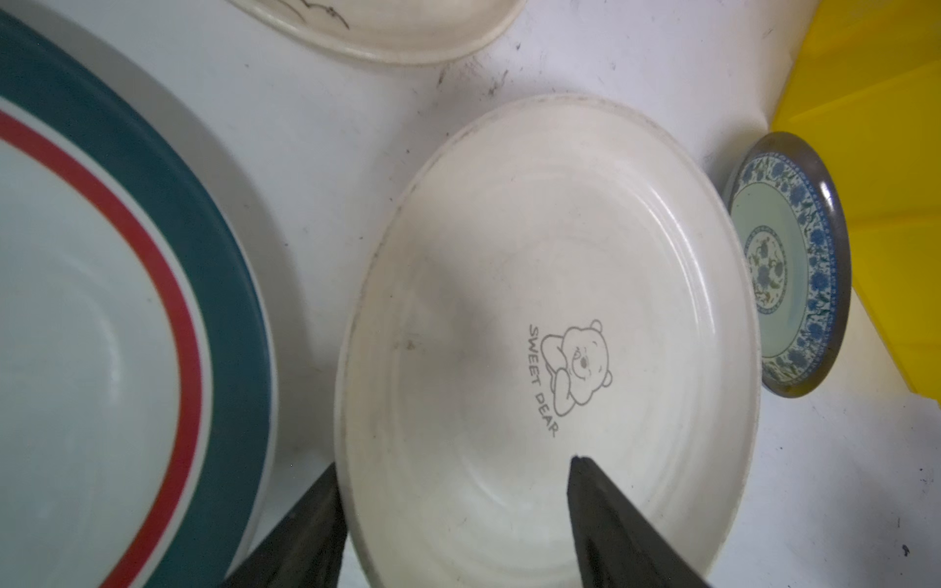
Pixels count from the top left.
On which side, left or right, of the fingers is the bear drawing seen at (585, 364)?
Answer:
right
How far from the camera would you say the bear drawing seen at (585, 364) is (inches)? Digits only.
Answer:
5.6
